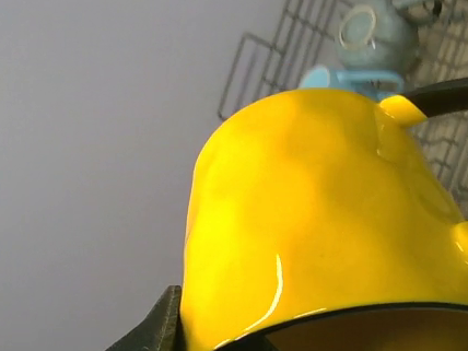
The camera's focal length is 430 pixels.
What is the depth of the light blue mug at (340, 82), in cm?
53.5
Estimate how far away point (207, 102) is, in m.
0.638
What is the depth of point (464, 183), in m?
0.483
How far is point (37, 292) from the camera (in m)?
0.604
